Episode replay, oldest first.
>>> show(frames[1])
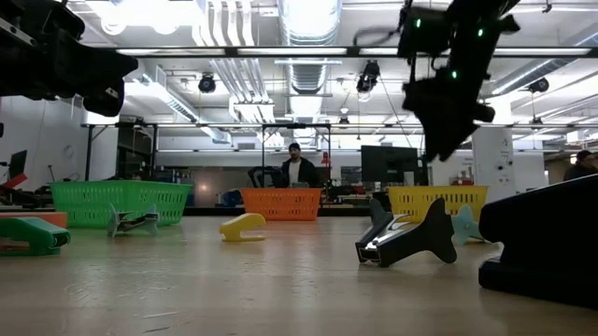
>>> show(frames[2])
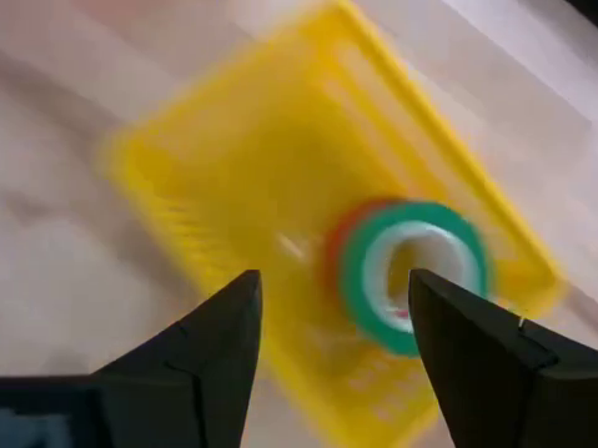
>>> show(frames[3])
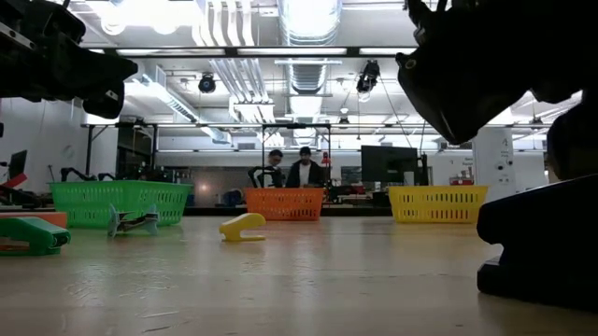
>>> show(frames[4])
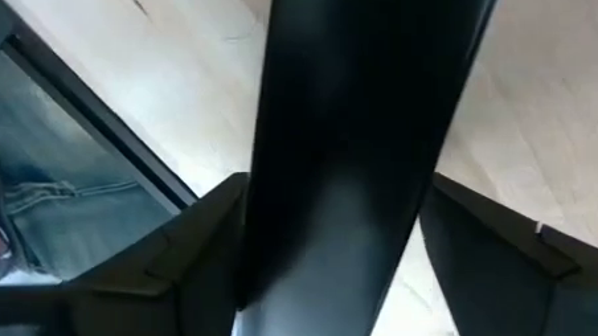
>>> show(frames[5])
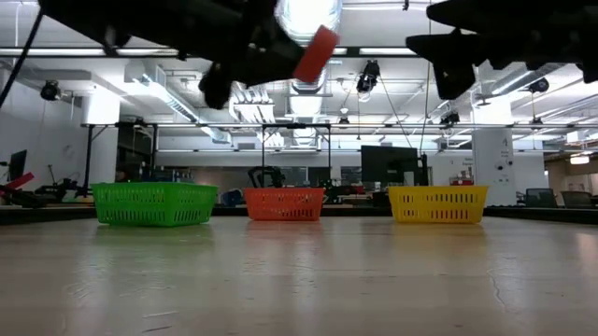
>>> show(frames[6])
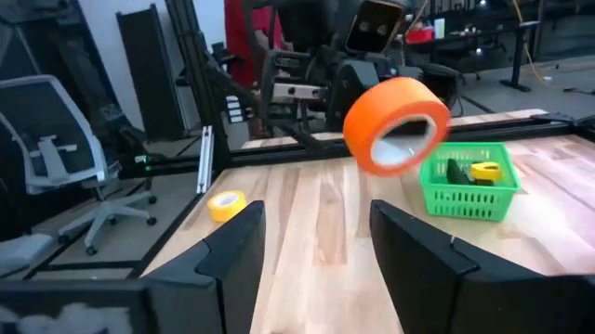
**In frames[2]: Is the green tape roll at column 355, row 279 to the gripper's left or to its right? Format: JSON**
{"result": "right"}

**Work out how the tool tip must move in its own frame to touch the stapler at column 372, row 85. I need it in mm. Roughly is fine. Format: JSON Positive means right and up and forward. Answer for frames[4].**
{"right_mm": 1, "up_mm": 37, "forward_mm": -29}

